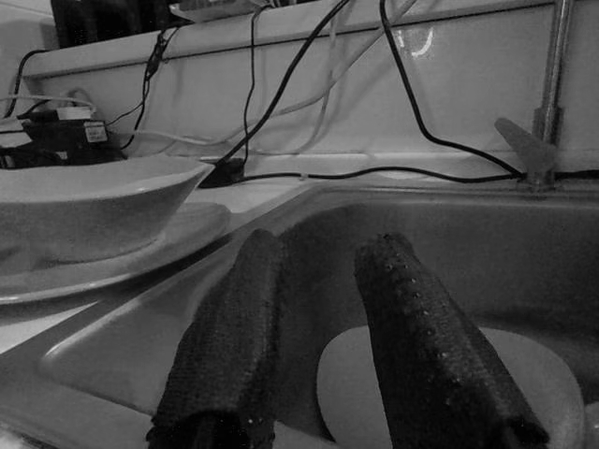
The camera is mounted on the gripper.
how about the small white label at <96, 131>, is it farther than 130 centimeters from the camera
nope
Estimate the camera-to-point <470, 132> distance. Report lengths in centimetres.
47.3
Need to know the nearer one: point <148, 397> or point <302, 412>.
point <148, 397>
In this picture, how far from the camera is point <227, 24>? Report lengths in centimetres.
53.6
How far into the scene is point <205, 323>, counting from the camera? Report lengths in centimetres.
6.7
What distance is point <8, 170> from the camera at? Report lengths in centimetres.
33.4
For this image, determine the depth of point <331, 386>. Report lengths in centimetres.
36.5
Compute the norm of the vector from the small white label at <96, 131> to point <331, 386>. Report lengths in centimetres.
58.2
